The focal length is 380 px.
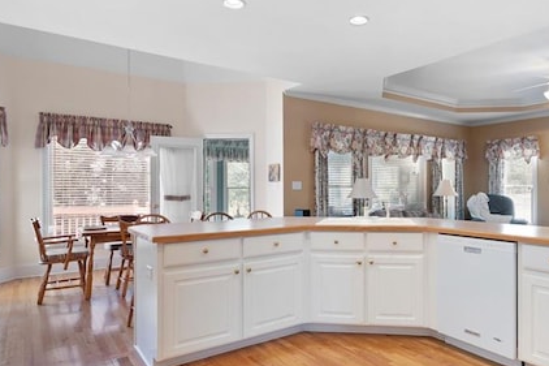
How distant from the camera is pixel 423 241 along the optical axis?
2.88 meters

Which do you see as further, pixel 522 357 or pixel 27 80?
pixel 27 80

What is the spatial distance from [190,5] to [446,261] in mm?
2591

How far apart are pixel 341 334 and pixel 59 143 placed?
15.8 feet

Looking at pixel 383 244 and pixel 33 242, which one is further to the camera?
pixel 33 242

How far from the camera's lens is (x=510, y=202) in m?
6.60

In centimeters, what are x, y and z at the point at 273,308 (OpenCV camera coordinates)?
(1, 97, 296)

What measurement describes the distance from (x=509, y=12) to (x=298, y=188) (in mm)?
3399

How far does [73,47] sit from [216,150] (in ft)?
7.81

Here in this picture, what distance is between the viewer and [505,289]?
2.32m

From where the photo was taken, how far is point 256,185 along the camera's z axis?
234 inches

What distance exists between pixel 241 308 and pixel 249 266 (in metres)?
0.31

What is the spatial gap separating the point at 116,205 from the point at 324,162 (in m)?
3.23

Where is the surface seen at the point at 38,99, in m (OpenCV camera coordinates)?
(-3.18, -1.13, 5.76)

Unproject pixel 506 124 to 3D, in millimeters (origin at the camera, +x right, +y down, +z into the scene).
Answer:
(4568, -1154, 7026)

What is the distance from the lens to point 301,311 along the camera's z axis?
3.09 m

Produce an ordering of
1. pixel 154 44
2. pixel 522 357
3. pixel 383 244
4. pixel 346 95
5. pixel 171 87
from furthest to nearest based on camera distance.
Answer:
pixel 171 87 > pixel 346 95 > pixel 154 44 > pixel 383 244 > pixel 522 357

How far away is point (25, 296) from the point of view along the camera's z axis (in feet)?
15.4

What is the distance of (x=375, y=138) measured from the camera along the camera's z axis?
6.02 metres

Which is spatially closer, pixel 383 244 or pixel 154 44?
pixel 383 244

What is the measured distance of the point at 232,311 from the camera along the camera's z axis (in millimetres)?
2788

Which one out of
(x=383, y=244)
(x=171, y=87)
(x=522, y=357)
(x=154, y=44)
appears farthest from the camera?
(x=171, y=87)

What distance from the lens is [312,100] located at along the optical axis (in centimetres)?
553
